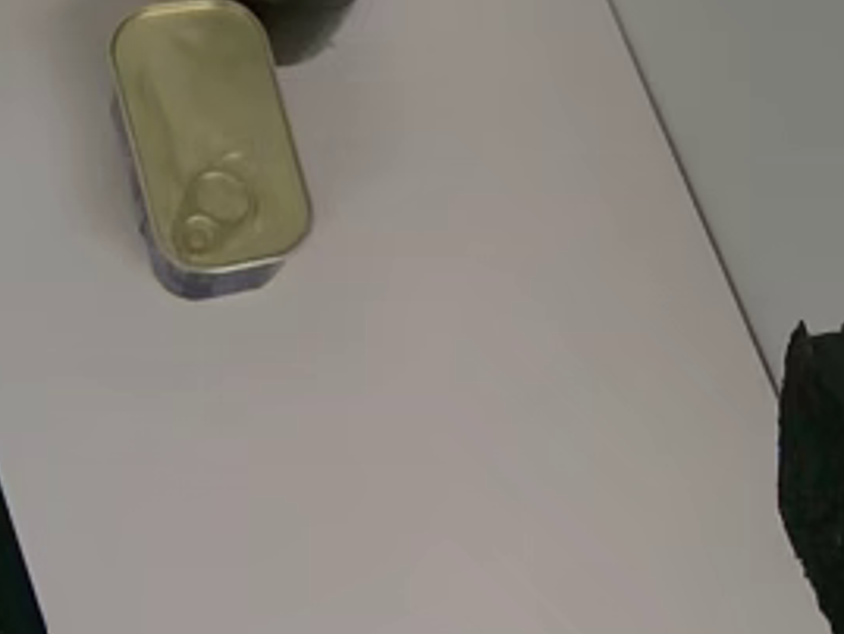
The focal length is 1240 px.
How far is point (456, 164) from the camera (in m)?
0.508
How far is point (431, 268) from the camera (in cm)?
49.1
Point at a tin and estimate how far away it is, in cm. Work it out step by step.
Location: (208, 142)
Edge pixels: (129, 162), (289, 129)
Span in pixels = √((289 − 129)² + (162 − 129)²) = 163 px
True span ≈ 5.6 cm
Depth = focal length × true span / span in pixels = 1240 × 5.6 / 163 = 42.6 cm
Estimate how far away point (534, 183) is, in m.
0.516
